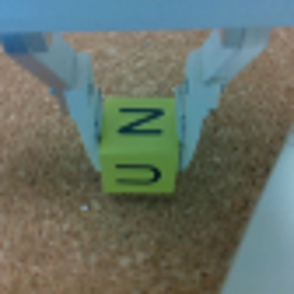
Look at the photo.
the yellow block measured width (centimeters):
3
